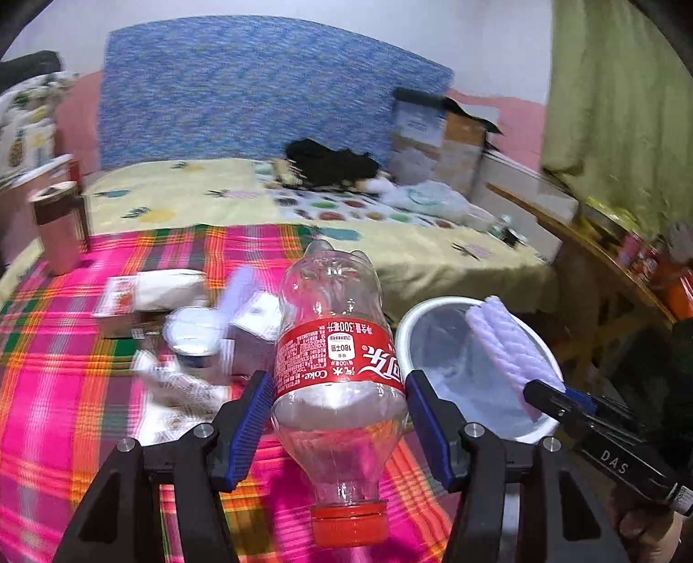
Question: Range to the cardboard box near (439, 138)?
Answer: 110.9 cm.

Question: Measure the cardboard box near (439, 138) to the foil cup near (194, 334), straight line.
Answer: 127.3 cm.

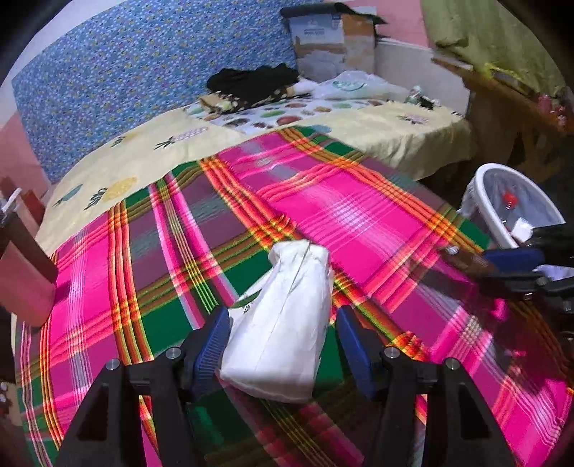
Question: Range to the white crumpled packet near (283, 323)?
Answer: 10.1 cm.

Question: Measure the white crumpled packet near (283, 323) to point (475, 243), straight line.
Answer: 19.5 cm.

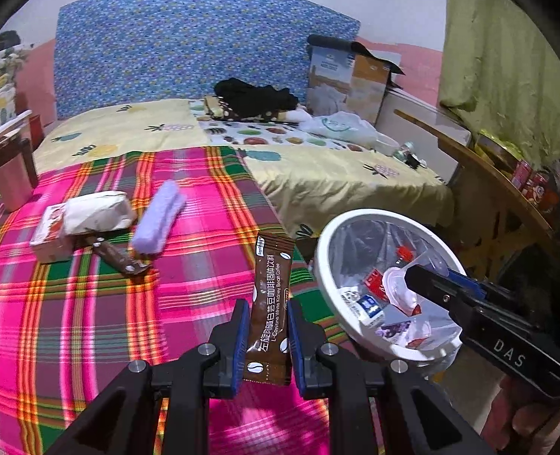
Question: Range to the white trash bin near (323, 282)?
Answer: 23.1 cm.

Question: Measure the bed near (328, 162) to the white trash bin near (323, 282), straight line.
Answer: 59.2 cm.

